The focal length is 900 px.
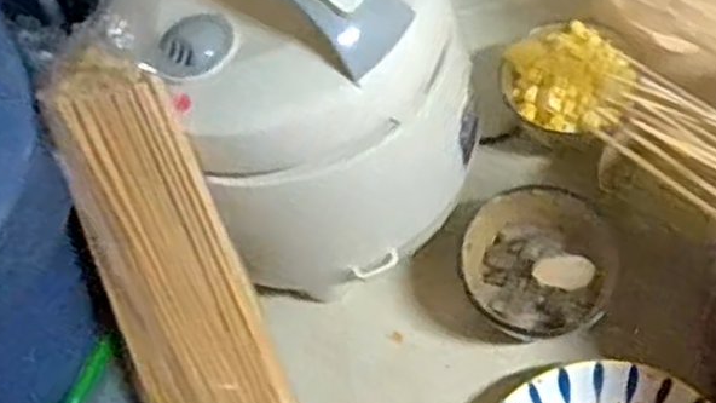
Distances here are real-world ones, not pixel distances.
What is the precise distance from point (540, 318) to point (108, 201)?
28.7 cm

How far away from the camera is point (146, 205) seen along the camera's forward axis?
505 mm

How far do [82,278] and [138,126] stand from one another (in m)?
0.115

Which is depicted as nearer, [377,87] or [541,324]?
[377,87]

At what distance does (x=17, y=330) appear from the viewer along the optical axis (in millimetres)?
530

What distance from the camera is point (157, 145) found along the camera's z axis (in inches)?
19.65

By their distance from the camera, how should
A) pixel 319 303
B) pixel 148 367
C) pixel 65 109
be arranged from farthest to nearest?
pixel 319 303 > pixel 148 367 > pixel 65 109

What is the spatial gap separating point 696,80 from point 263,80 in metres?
0.368

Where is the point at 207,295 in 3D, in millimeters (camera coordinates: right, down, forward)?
(-85, 54, 529)

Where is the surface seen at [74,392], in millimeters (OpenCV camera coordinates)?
(-166, 113, 557)

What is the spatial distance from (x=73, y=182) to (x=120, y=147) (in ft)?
0.105

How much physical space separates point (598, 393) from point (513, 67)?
9.86 inches

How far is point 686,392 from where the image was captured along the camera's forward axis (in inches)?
21.96

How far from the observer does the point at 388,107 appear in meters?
0.503

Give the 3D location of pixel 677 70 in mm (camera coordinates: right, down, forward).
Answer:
(254, -104, 690)

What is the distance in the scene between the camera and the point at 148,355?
21.15 inches

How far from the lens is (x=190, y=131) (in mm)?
501

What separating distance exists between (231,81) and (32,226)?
0.129 metres

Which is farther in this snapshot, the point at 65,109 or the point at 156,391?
the point at 156,391

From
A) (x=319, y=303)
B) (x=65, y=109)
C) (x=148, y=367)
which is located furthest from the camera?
(x=319, y=303)

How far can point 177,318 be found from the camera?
52.7 centimetres

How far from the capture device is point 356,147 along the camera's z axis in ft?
1.681
